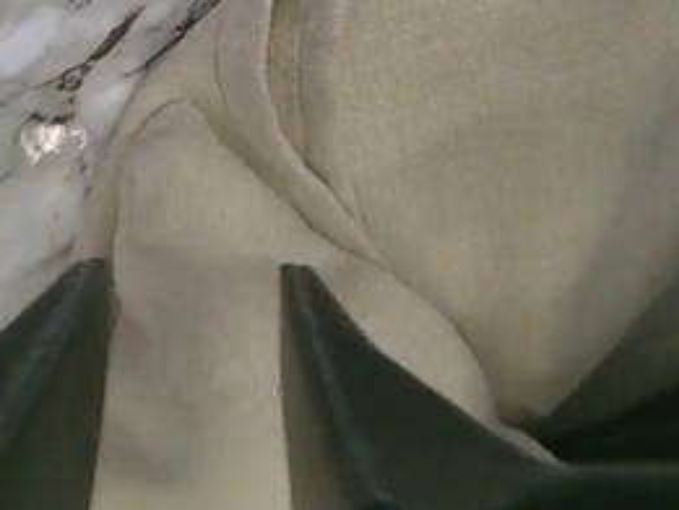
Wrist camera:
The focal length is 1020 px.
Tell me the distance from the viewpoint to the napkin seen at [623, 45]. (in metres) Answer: around 0.213 m
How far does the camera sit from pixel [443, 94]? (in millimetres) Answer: around 203 mm
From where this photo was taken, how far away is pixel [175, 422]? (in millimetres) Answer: around 181 mm
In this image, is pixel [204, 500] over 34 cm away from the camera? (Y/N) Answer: N
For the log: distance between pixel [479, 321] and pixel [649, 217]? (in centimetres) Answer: around 4.6 cm
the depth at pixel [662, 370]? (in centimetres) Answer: around 26.0 cm
